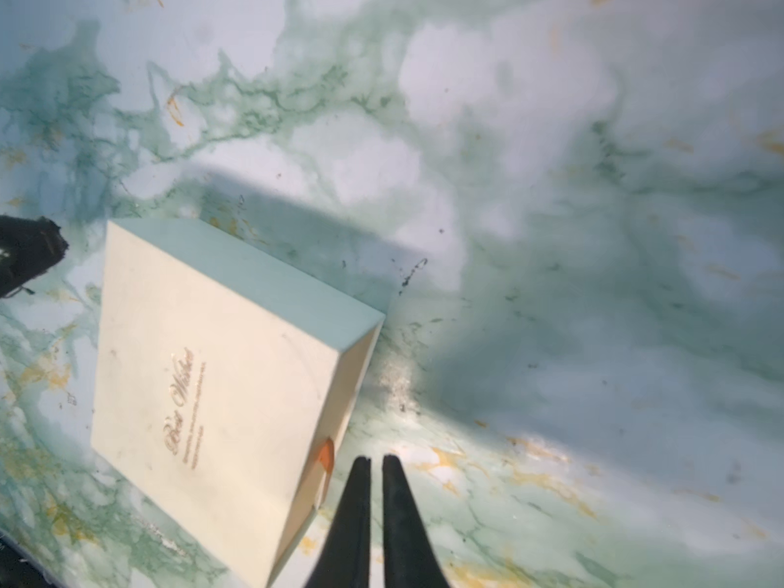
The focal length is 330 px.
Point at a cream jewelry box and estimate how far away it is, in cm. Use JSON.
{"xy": [235, 347], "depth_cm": 9.9}
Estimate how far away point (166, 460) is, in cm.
12.1
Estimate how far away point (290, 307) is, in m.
0.100
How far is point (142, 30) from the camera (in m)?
0.138
